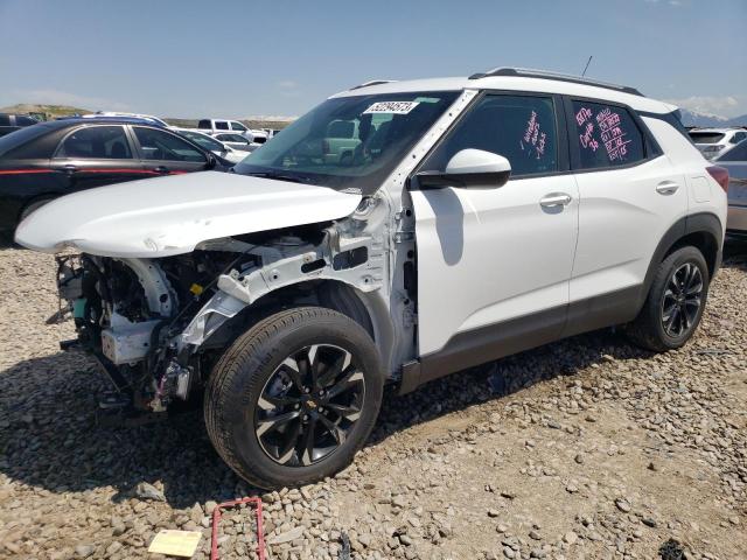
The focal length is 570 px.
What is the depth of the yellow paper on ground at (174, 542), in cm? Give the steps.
Edges: (150, 542), (198, 545)
Actual size ~ 20.3 cm
Size in pixels = sqrt((198 - 150)**2 + (545 - 542)**2) = 48 px
Depth = focal length * actual size / size in pixels = 570 * 20.3 / 48 = 241.1 cm
